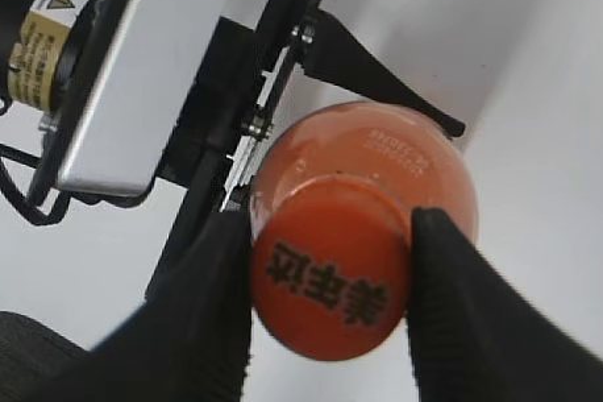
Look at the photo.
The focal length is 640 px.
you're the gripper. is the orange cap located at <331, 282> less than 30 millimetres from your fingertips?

Yes

